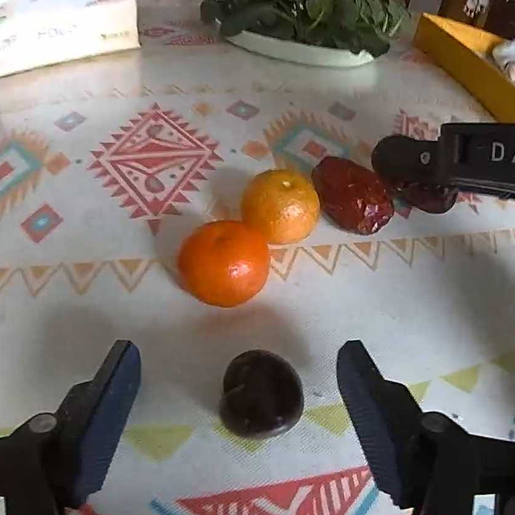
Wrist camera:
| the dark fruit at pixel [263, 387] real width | 23 millimetres |
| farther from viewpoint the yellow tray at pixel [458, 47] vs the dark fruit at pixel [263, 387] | the yellow tray |
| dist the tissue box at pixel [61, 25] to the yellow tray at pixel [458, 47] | 382 millimetres |
